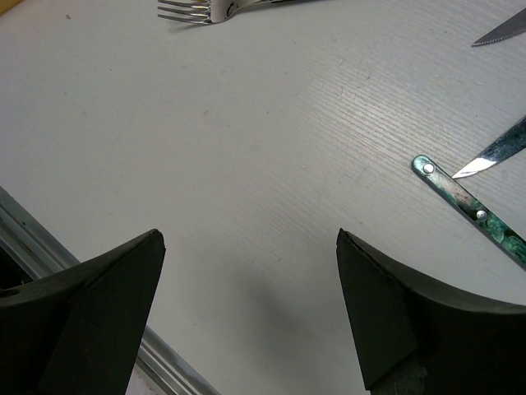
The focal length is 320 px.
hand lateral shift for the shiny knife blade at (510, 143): 6.8 inches to the right.
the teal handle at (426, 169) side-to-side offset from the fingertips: 4.9 inches to the right.
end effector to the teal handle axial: 3.3 inches.
